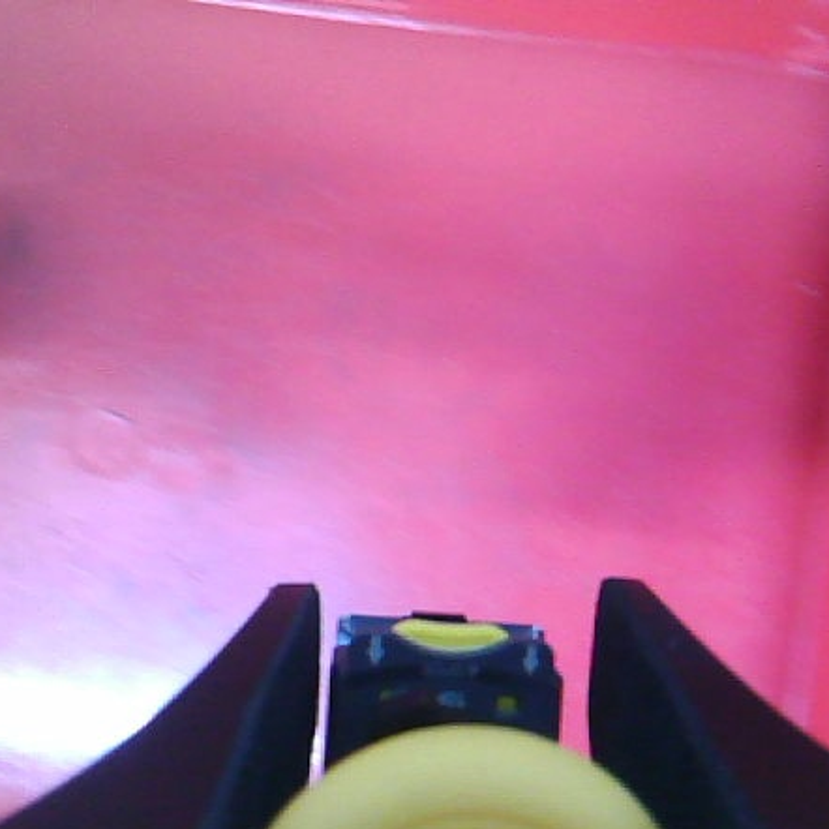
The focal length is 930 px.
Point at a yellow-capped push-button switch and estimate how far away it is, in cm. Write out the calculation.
Location: (426, 633)
Edges: (394, 632), (506, 640)
Span in the image = √((506 - 394)² + (640 - 632)²) = 112 px
True span ≈ 1.2 cm
Depth = focal length × true span / span in the image = 930 × 1.2 / 112 = 10.0 cm
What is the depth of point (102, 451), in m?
0.236
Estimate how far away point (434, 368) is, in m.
0.232
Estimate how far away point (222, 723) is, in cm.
8.2
